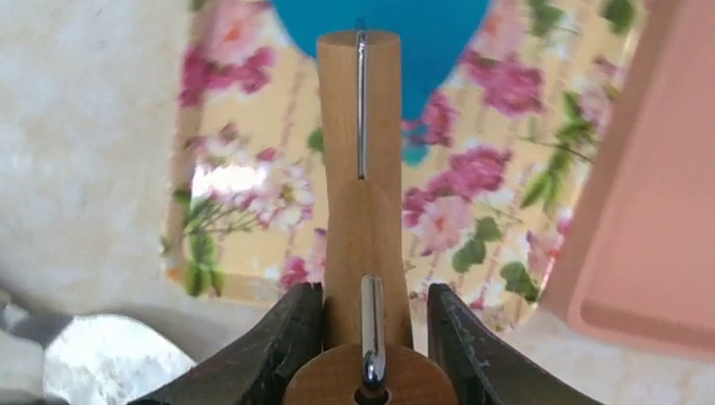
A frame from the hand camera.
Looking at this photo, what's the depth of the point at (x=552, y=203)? 0.324 meters
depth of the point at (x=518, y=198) 0.320 meters
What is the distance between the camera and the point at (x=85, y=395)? 0.307 meters
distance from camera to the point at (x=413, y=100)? 0.289 meters
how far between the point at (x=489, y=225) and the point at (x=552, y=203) 0.039 meters
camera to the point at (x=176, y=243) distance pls 0.300 meters
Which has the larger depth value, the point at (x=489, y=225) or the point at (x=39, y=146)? the point at (x=489, y=225)
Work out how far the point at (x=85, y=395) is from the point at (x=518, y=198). 0.257 meters
